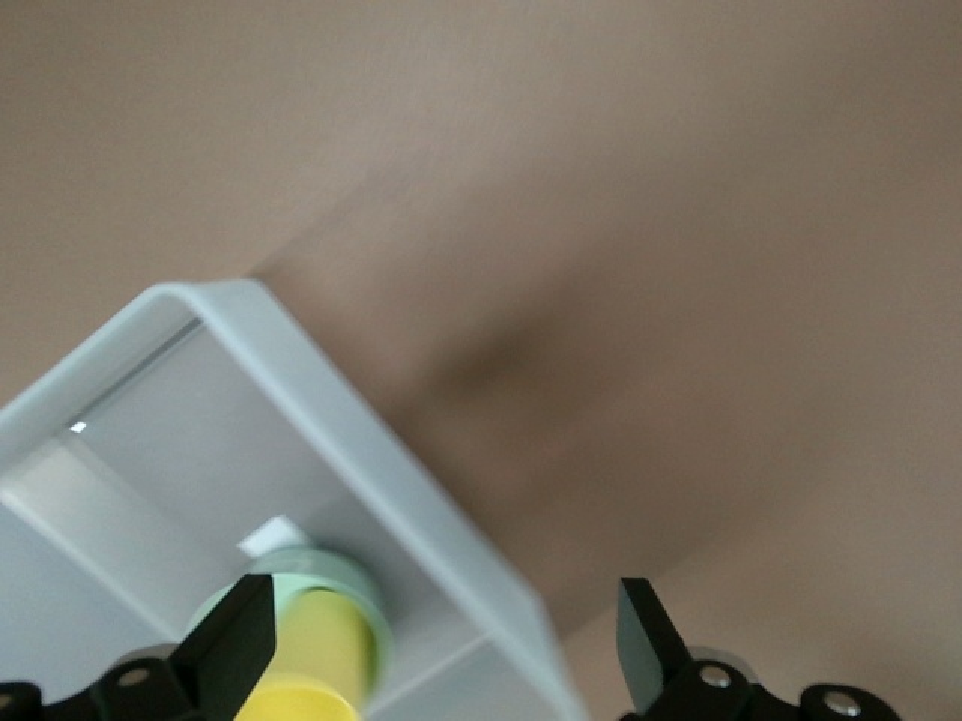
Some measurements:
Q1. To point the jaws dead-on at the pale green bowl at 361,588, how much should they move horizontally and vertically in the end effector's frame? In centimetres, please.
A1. 6.9 to the left; 9.6 down

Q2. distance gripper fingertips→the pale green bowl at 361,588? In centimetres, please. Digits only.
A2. 22.9

